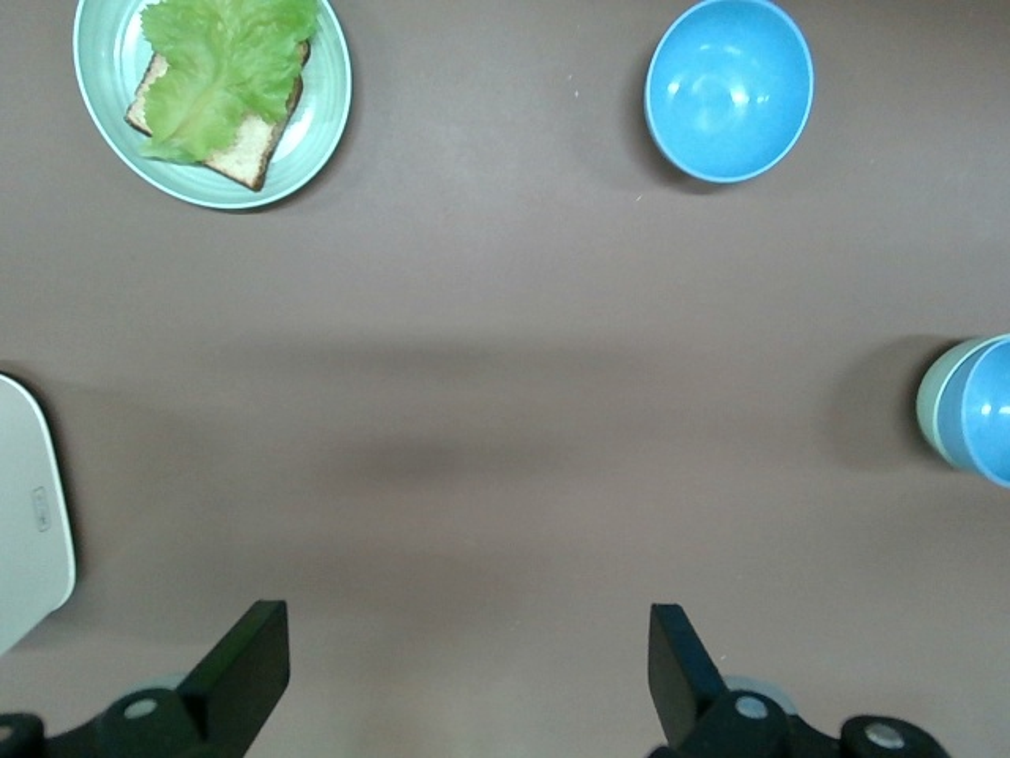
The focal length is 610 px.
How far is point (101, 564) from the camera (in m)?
0.569
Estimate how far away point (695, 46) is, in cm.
48.8
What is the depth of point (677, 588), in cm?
63.1
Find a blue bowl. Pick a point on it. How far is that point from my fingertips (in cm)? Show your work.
Where the fingertips would meet: pixel (471, 617), depth ≈ 16.4 cm
Blue bowl: pixel (731, 71), depth ≈ 50.0 cm
Forward = object depth - fingertip depth = 50.0 - 16.4 = 33.6 cm
Right of the fingertips ≈ 19.3 cm
Down from the fingertips ≈ -32.1 cm
Distance = √(forward² + right² + down²) = √(33.6² + 19.3² + (-32.1)²) = 50.3 cm
